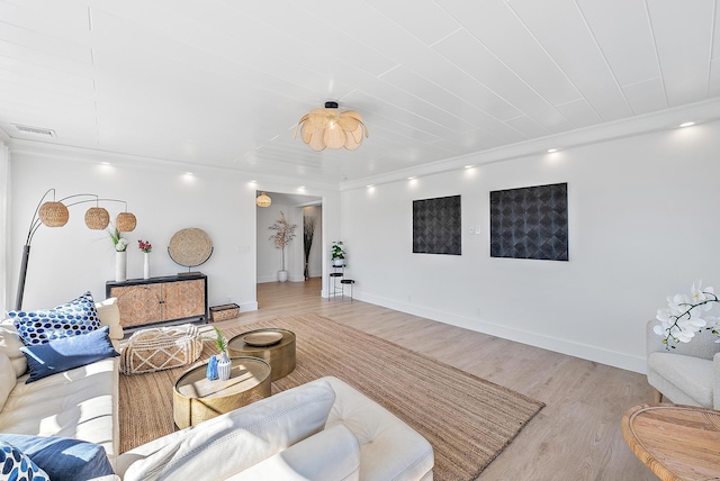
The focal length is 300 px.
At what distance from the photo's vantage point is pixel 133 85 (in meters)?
2.45

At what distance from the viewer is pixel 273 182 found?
613 centimetres

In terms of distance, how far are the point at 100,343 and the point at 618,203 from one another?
5334 mm

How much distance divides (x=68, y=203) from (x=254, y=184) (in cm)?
272

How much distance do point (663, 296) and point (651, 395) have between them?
1.05 meters

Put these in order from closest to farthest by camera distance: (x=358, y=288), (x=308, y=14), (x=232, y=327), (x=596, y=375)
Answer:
(x=308, y=14) → (x=596, y=375) → (x=232, y=327) → (x=358, y=288)

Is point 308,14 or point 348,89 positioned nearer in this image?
point 308,14

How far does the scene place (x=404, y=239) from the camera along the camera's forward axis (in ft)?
19.4

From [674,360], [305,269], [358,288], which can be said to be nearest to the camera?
[674,360]

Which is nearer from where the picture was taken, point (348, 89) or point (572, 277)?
point (348, 89)

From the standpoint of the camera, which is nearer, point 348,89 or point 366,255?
point 348,89

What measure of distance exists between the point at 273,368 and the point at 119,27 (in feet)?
9.50

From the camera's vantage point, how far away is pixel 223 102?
2760 mm

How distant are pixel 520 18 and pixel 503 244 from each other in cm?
319

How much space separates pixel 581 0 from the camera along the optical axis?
1.60m

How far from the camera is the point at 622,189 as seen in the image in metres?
3.37

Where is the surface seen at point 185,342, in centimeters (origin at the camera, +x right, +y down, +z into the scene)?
(-196, 114, 335)

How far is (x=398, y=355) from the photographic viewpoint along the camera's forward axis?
3627 millimetres

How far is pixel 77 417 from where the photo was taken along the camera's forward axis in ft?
5.55

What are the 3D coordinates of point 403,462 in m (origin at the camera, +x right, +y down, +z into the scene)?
(0.20, 1.00, 1.35)

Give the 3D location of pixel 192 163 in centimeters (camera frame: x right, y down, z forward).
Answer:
(-285, -131, 508)

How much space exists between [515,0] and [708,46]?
1514 millimetres

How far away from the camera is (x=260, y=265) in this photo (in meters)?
9.43
